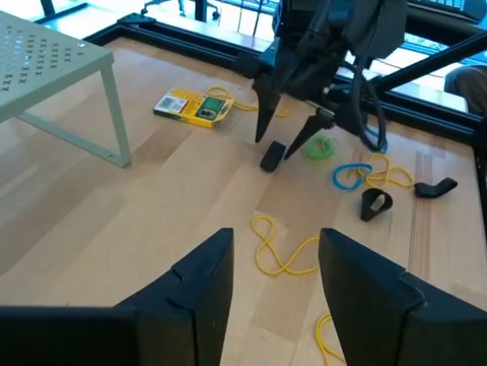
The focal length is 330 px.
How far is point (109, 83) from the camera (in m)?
0.344
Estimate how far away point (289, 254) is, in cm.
36.8
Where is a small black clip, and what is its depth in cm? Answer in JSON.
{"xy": [369, 211], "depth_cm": 40.9}
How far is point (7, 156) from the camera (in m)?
0.420
